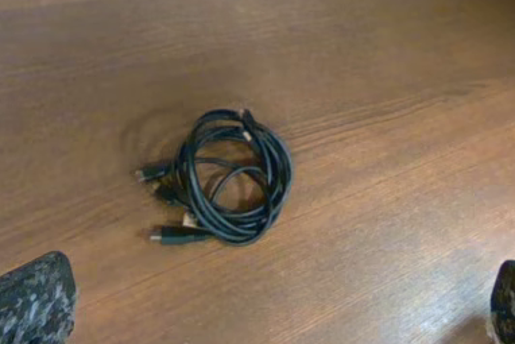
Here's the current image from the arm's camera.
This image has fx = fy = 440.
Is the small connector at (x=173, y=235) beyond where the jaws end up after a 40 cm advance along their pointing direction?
nope
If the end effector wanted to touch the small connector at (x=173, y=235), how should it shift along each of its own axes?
left 11.2 cm, down 20.3 cm, forward 25.5 cm
